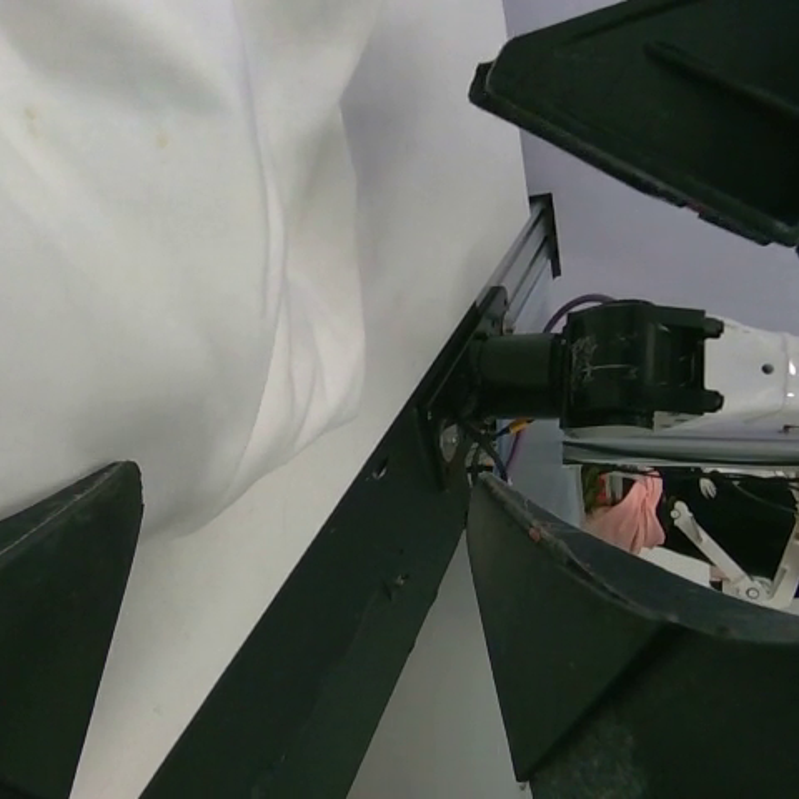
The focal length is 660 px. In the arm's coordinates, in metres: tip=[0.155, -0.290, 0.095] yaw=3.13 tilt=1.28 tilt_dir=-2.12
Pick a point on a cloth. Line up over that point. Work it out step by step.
Cloth: pixel (77, 208)
Where the gripper would land: (173, 478)
Error right in the picture ≈ -0.032 m
Error up in the picture ≈ 0.062 m
Picture right, in the arm's axes = (cos(yaw), sin(yaw)) = (cos(3.13), sin(3.13)) = (-1.000, 0.012)
Picture up, in the arm's axes = (-sin(yaw), cos(yaw)) = (-0.012, -1.000)
Move = error right × picture right + error up × picture up = -0.032 × (-1.000, 0.012) + 0.062 × (-0.012, -1.000) = (0.031, -0.062) m
Goal = tip + move = (0.155, -0.290) + (0.031, -0.062) = (0.186, -0.352) m
Length of the move = √(0.031² + (-0.062)²) = 0.069 m
Already lined up (within 0.02 m)? 0.069 ≥ 0.02, so no
